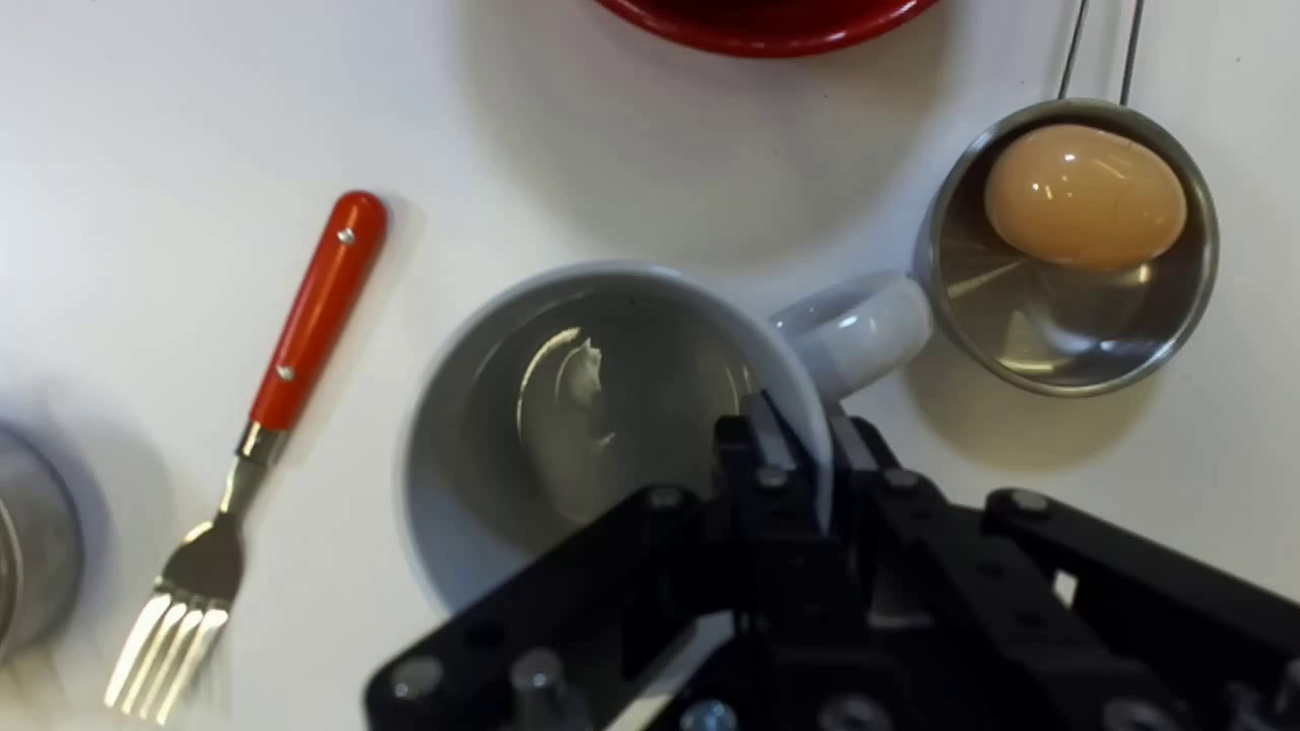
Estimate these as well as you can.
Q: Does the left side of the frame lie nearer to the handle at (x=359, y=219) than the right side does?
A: yes
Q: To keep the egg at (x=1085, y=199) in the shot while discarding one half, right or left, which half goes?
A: left
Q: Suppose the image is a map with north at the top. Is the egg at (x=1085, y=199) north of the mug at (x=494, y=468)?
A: yes
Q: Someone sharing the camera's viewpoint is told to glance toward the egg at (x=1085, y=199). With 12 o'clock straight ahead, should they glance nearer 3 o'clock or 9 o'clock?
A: 3 o'clock
